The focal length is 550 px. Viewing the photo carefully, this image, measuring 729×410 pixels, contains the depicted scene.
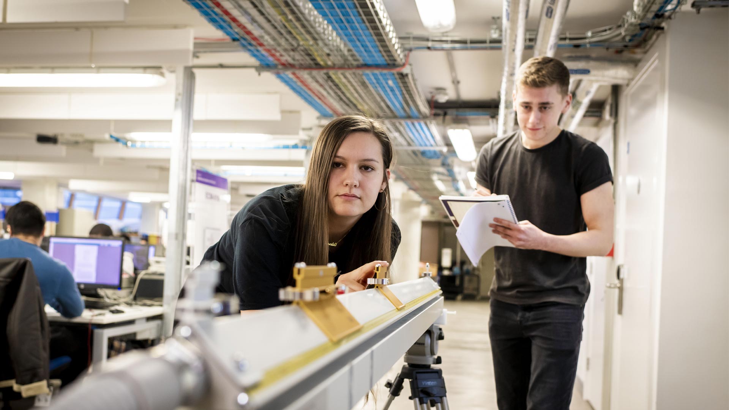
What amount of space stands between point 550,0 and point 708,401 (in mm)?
2073

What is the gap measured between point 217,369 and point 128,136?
8.04 m

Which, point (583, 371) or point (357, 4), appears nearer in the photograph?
point (357, 4)

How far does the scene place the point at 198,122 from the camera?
22.5ft

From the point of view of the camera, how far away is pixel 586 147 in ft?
5.57

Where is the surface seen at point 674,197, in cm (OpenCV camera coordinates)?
(151, -4, 269)

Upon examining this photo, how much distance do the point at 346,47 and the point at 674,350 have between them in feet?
8.57

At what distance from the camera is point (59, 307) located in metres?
3.24

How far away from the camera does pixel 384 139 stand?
152cm

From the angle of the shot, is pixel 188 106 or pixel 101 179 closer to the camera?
pixel 188 106

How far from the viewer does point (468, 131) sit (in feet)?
19.5

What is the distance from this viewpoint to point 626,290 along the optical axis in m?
3.54

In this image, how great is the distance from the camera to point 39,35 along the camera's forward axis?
14.2 feet

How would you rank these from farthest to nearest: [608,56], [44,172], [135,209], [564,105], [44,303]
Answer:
[135,209]
[44,172]
[608,56]
[44,303]
[564,105]

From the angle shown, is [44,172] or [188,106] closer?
[188,106]

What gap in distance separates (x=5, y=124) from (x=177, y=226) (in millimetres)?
5511

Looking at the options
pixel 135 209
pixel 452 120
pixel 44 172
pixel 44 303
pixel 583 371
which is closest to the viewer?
pixel 44 303

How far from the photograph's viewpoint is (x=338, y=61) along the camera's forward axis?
3.96m

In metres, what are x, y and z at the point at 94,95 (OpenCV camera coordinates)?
(-3.18, -1.30, 6.54)

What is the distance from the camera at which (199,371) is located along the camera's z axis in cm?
43

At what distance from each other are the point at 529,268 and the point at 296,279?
1.22 metres

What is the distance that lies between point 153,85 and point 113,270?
61.2 inches

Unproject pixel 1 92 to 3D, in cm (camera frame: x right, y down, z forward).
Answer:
(-441, -137, 673)
